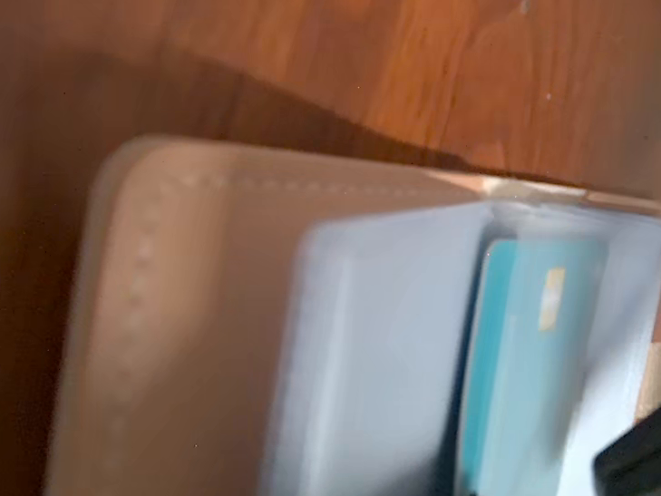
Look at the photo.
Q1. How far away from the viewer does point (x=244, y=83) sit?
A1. Somewhere near 2.7 in.

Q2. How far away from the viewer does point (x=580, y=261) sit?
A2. Somewhere near 4.7 in.

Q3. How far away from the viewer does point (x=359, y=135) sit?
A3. Somewhere near 3.2 in.

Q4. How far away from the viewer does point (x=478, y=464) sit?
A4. Somewhere near 4.0 in.

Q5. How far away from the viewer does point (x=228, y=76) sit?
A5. Somewhere near 2.6 in.

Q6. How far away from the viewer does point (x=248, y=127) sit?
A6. Somewhere near 2.7 in.

